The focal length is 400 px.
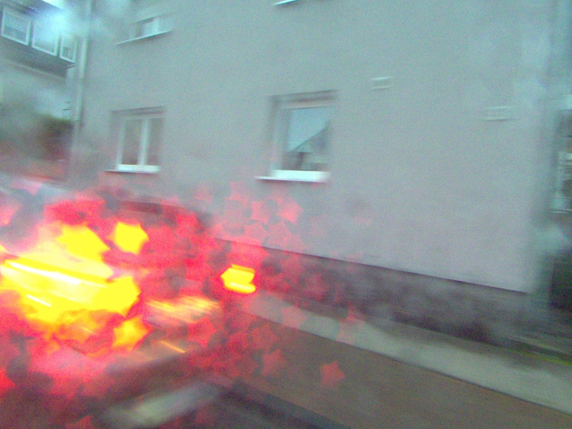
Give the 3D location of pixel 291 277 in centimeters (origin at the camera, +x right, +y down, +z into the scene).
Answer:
(7, 78, 520)

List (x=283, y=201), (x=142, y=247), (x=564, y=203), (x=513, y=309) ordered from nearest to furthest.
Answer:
(x=142, y=247)
(x=513, y=309)
(x=283, y=201)
(x=564, y=203)

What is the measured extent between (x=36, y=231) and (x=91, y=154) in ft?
27.5

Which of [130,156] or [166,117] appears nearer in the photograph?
[166,117]

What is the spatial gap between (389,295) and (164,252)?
2674mm

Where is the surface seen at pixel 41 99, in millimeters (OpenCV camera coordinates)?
(-11412, -5163, 19714)

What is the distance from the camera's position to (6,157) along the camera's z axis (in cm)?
932

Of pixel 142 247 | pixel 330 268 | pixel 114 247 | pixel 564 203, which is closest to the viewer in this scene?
pixel 114 247

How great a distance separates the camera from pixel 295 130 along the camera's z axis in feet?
22.7

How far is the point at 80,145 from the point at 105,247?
836 cm

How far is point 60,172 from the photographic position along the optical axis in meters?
10.1

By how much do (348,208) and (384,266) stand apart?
94cm

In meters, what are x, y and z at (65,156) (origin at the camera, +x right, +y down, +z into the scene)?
(-5.29, -1.34, 10.05)

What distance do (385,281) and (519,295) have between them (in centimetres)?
146

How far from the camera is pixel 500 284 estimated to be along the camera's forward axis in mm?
4405

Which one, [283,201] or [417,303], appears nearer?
[417,303]

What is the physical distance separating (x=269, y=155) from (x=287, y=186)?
2.28 feet

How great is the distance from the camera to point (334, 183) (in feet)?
18.9

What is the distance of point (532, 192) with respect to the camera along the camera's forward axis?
14.1ft

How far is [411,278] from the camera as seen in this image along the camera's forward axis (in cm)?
487

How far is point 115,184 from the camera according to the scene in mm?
9059

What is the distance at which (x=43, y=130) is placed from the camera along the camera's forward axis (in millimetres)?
9604

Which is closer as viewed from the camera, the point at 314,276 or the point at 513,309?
the point at 513,309
